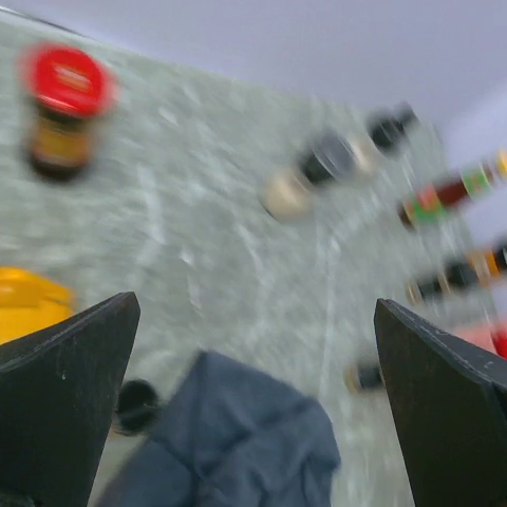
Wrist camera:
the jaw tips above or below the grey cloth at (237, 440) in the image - above
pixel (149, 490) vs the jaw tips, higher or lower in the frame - lower
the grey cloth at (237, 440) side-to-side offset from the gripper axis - left 1.2 inches
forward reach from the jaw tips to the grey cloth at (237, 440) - 1.7 inches
